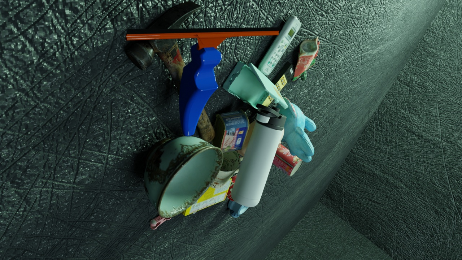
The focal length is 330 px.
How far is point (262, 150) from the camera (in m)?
0.70
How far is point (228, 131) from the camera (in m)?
0.70
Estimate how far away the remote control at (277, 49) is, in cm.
71.6
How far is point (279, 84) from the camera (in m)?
0.84
